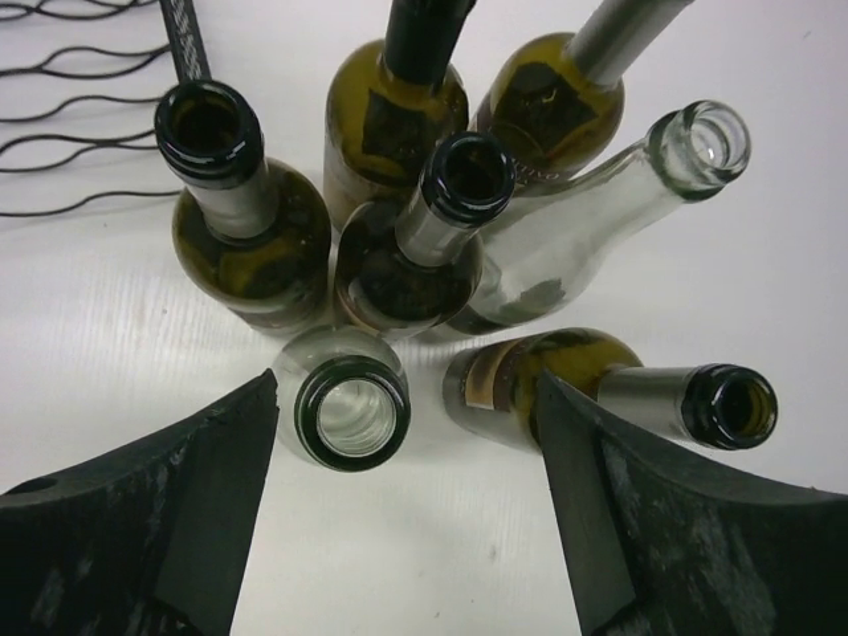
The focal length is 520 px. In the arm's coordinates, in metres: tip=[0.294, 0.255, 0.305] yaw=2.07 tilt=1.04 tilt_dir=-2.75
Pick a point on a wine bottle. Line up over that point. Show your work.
Wine bottle: at (407, 264)
Going straight down, the gripper lands at: (406, 389)
Error right in the image ≈ 0.011 m
Error up in the image ≈ 0.058 m
Image right, in the arm's axes = (cos(yaw), sin(yaw)) = (cos(2.07), sin(2.07)) = (-0.479, 0.878)
Image up, in the arm's axes = (-sin(yaw), cos(yaw)) = (-0.878, -0.479)
Move = error right · image right + error up · image up = 0.011 · (-0.479, 0.878) + 0.058 · (-0.878, -0.479) = (-0.056, -0.018) m
Goal = tip + move = (0.294, 0.255) + (-0.056, -0.018) = (0.238, 0.237) m
Distance to move = √((-0.056)² + (-0.018)²) = 0.059 m
Lined up to begin with (within 0.02 m)? 0.059 ≥ 0.02, so no
